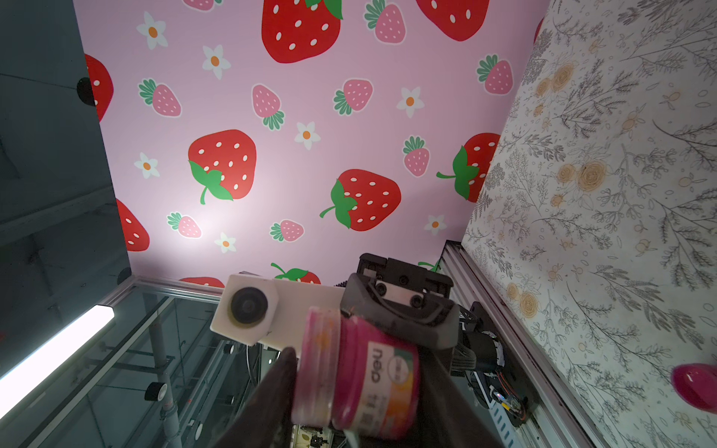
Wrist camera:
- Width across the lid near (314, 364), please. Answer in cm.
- Around 1 cm.
